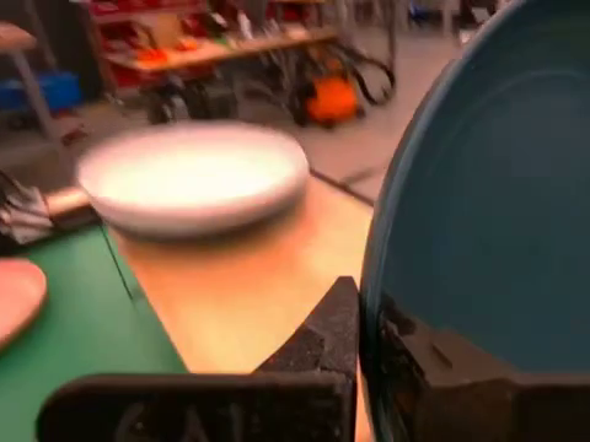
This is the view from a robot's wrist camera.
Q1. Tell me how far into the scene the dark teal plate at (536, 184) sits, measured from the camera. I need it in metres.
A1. 0.129 metres

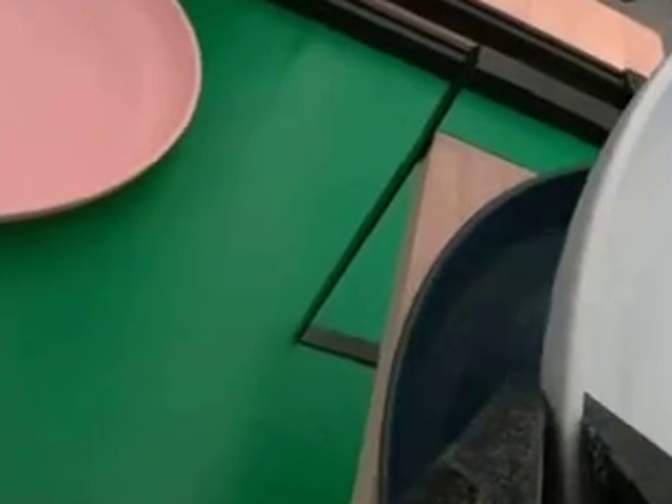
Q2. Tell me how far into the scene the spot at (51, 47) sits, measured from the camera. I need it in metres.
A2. 0.362 metres

